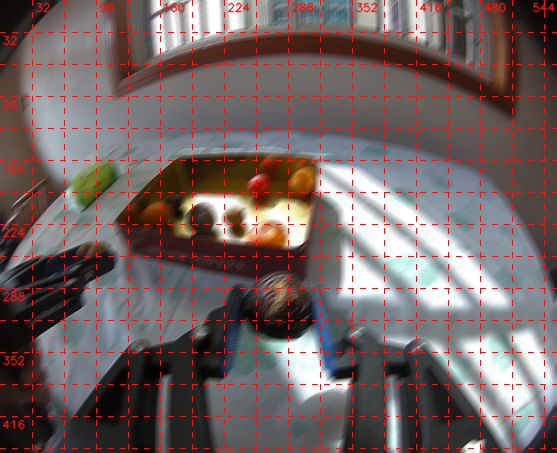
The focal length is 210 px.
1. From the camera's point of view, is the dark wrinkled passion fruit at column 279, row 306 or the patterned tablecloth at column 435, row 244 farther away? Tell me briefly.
The patterned tablecloth is the farther one.
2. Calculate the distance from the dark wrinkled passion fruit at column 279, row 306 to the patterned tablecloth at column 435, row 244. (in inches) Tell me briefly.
Roughly 9.6 inches in a straight line.
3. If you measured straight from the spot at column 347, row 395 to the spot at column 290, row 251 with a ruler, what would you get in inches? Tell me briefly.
Looks like 5.0 inches.
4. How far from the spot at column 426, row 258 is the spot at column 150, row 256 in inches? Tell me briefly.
roughly 13.2 inches
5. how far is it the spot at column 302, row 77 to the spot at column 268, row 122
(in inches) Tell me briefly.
Just about 7.1 inches.
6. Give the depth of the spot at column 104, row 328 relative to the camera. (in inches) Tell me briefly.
The spot at column 104, row 328 sits about 6.4 inches away.
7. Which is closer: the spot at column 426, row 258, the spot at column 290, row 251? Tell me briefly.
That's the spot at column 290, row 251.
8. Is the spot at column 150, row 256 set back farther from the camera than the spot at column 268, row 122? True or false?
false
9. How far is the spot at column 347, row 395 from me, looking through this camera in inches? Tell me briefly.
Somewhere near 5.0 inches.
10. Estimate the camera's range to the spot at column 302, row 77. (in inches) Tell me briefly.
It's 18.8 inches away.
